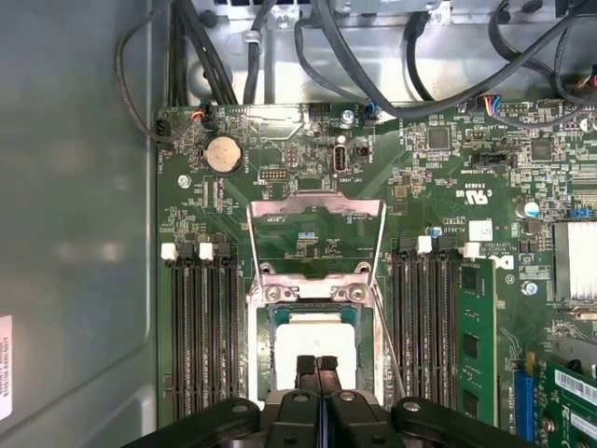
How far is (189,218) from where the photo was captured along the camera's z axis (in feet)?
0.699

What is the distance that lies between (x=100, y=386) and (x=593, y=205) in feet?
0.884

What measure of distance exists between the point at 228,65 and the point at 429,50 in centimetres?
12.5

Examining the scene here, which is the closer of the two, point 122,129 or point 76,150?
point 76,150

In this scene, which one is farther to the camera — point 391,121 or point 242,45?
point 242,45

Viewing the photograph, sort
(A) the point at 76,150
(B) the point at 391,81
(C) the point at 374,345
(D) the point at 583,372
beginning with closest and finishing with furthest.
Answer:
(A) the point at 76,150
(D) the point at 583,372
(C) the point at 374,345
(B) the point at 391,81

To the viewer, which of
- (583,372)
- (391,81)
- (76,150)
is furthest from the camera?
(391,81)

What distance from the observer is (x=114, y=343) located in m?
0.170

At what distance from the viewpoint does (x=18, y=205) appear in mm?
113

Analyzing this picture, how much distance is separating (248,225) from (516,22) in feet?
0.681

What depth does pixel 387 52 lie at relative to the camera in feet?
0.743

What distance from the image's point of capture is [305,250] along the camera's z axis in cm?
21.0

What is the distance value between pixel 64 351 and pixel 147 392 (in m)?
0.083

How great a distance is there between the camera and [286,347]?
0.648 ft

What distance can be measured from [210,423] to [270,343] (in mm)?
112

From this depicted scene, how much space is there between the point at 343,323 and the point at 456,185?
10.1 centimetres

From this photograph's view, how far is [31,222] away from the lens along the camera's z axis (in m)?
0.119

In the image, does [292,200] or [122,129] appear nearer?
[122,129]

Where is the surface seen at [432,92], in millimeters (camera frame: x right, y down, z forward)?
(83, -83, 225)

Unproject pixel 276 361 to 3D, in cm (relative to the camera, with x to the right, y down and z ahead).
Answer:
(-1.1, 7.3, 20.1)

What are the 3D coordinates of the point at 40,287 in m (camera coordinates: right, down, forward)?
(-0.086, 0.020, 0.123)

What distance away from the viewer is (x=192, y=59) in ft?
0.760

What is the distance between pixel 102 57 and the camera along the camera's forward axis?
162mm
